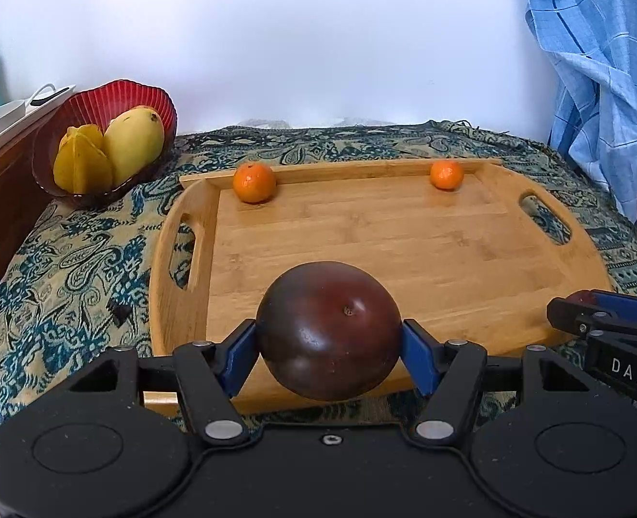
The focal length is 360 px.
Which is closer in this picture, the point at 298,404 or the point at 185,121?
the point at 298,404

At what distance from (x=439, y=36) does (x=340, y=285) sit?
627 millimetres

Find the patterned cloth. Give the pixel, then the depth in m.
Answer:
(68, 272), 0.282 m

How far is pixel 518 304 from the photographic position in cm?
24.7

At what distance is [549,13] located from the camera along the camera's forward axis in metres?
0.458

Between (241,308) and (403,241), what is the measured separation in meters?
0.147

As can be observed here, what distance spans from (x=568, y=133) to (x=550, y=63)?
0.164m

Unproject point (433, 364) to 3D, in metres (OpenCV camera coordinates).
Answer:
(0.035, 0.033, 0.104)

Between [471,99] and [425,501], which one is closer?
[425,501]

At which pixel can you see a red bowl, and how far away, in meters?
(91, 112), 0.442 meters

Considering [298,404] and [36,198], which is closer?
[298,404]

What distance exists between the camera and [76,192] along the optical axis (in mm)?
348

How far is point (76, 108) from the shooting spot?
16.67 inches

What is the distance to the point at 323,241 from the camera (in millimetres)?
304

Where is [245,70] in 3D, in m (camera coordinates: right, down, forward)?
(-0.131, -0.329, 0.562)

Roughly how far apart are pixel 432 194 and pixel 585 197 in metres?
0.260

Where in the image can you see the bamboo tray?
(381,248)

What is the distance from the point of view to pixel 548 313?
0.622 ft

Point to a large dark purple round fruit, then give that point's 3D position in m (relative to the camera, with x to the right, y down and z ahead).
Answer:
[328,329], at (0.003, 0.025, 0.127)

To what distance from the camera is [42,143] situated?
37.2 centimetres

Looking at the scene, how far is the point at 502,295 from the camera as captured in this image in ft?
0.835
